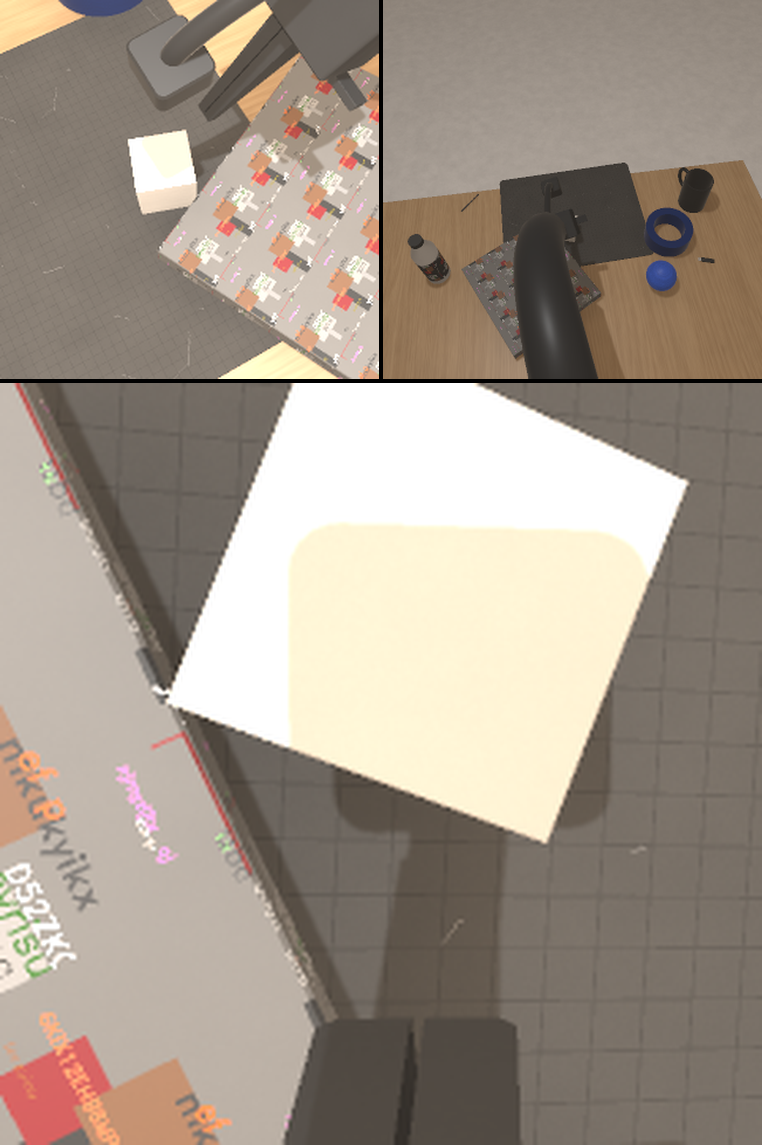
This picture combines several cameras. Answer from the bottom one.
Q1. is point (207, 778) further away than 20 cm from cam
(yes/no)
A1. no

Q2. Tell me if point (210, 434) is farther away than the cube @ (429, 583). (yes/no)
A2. yes

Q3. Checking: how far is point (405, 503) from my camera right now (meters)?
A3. approx. 0.147 m

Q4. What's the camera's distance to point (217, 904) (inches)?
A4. approx. 6.9 in

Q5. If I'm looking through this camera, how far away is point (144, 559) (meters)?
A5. approx. 0.193 m

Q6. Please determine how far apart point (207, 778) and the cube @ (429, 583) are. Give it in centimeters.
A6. approx. 4.5 cm

